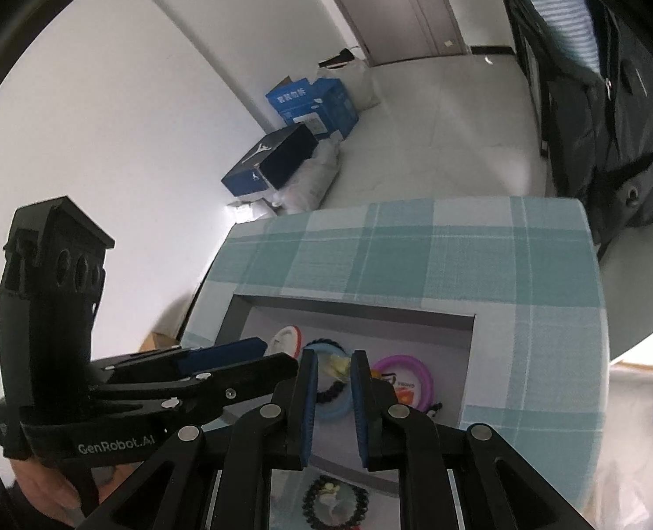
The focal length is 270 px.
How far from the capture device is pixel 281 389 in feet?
0.289

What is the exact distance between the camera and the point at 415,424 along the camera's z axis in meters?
0.065

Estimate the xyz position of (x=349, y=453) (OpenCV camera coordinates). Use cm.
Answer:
(1.5, 13.2, 15.7)

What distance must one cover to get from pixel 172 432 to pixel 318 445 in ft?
0.453

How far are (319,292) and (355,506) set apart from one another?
187 millimetres

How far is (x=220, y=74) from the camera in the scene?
950mm

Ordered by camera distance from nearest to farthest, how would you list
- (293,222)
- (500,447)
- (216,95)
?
(500,447), (293,222), (216,95)

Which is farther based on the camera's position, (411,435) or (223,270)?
(223,270)

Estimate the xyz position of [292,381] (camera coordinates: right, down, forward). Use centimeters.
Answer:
(-1.3, 4.3, 9.4)

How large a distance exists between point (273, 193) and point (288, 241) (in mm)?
731

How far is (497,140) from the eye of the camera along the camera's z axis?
823mm

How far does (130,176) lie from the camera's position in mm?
741

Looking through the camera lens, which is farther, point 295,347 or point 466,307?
point 466,307

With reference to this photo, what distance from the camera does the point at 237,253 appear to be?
34.9cm

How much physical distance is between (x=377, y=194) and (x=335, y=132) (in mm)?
513

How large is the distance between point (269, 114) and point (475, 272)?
1359 mm

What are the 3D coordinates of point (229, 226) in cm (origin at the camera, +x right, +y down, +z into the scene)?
(-41.8, -17.2, 111.4)

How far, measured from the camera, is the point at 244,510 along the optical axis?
0.119 ft

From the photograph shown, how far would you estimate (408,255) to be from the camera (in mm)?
226

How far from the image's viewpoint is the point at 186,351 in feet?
0.483

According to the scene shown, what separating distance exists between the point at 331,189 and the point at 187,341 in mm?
877

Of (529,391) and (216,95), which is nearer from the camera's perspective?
(529,391)

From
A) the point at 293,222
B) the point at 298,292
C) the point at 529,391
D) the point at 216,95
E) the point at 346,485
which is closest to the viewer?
the point at 529,391
